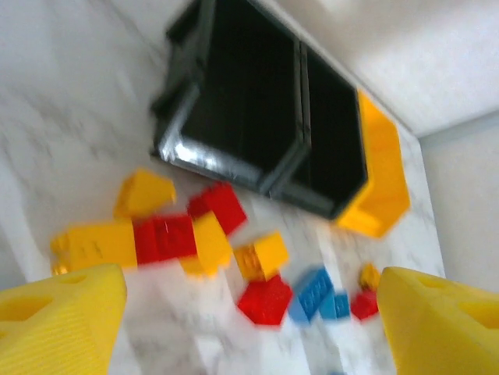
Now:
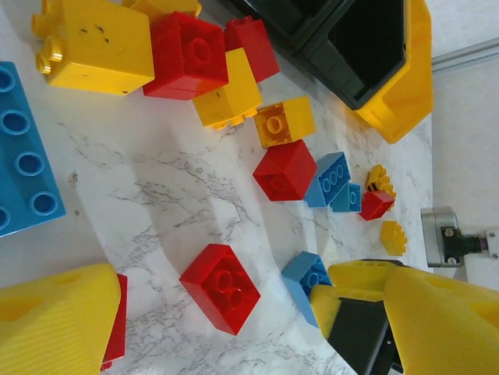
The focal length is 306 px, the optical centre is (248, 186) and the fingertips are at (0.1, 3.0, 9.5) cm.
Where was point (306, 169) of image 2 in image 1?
[281, 296]
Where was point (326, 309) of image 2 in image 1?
out of view
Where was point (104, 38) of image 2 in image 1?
[96, 249]
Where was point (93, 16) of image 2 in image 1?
[89, 238]
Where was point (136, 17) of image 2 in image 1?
[121, 225]
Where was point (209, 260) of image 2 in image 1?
out of view
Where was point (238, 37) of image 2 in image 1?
[207, 204]
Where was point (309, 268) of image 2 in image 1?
out of view
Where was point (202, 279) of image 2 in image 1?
out of view
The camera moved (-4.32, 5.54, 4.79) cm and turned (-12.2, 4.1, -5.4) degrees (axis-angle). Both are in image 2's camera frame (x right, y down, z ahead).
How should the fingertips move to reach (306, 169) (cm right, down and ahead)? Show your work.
Match in image 1: (281, 296)
Lens distortion: small
Corrected for the turn = (281, 296) rotated by (12.2, -4.1, 5.4) degrees = (251, 228)
Parallax in y = 228 − 169 = 59 px
Pixels from centre = 228 − 186 = 42 px
Depth = (focal length × move down − pixels from centre × move ahead) ÷ parallax = (306 × 5.54 − 42 × 4.79) ÷ 59 = (1695.24 − 201.18) ÷ 59 = 1494.06 ÷ 59 = 25.3 cm
Right of the camera = (x − centre x) × depth ÷ focal length = (306 − 248) × 25.3 ÷ 306 = 4.8 cm
Down from the camera = (y − centre y) × depth ÷ focal length = (169 − 186) × 25.3 ÷ 306 = -1.4 cm
From the fingertips = (right, down, depth) − fingertips = (4.8, -1.4, 25.3) − (0.1, 3.0, 9.5) = (4.7, -4.4, 15.8) cm
Is that point where the fingertips would close? no
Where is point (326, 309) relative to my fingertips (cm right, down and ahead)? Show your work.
Match in image 1: out of view, so can't triangulate
Depth ≈ 23.4 cm
Right of the camera = (x − centre x) × depth ÷ focal length = (326 − 248) × 23.4 ÷ 306 = 6.0 cm
Down from the camera = (y − centre y) × depth ÷ focal length = (309 − 186) × 23.4 ÷ 306 = 9.4 cm
From the fingertips = (right, down, depth) − fingertips = (6.0, 9.4, 23.4) − (0.1, 3.0, 9.5) = (5.9, 6.4, 13.9) cm
Is that point where the fingertips would close? no
